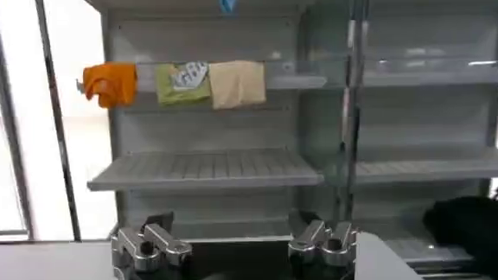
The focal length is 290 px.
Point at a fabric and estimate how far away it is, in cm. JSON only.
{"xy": [237, 83], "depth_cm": 100.9}
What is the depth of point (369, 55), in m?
1.381
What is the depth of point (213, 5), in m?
1.215
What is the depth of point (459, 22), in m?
1.348
